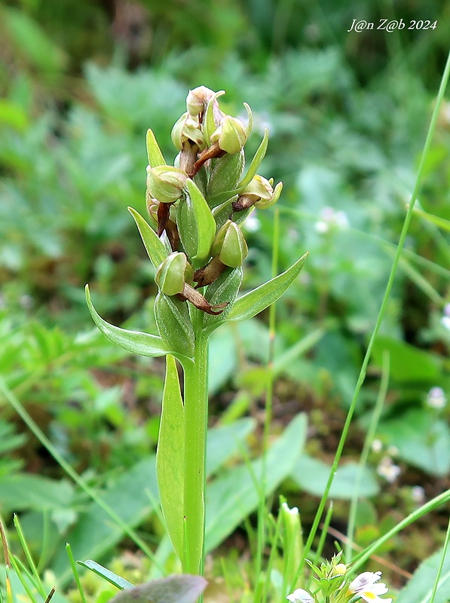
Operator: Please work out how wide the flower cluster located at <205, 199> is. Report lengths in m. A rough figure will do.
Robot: 0.02 meters
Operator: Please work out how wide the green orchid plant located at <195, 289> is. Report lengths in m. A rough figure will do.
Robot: 0.03 meters
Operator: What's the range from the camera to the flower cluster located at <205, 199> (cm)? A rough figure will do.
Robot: 15 centimeters
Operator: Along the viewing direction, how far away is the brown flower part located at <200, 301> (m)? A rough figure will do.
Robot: 0.14 meters
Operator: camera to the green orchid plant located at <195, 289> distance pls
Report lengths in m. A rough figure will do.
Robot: 0.15 meters
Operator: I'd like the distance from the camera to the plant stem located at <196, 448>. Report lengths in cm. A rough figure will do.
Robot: 15 centimeters
